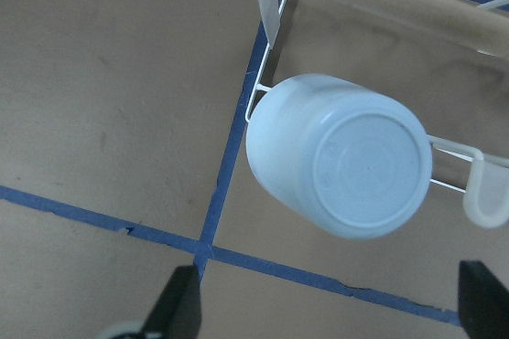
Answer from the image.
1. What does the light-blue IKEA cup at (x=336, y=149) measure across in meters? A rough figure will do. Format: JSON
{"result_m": 0.06}
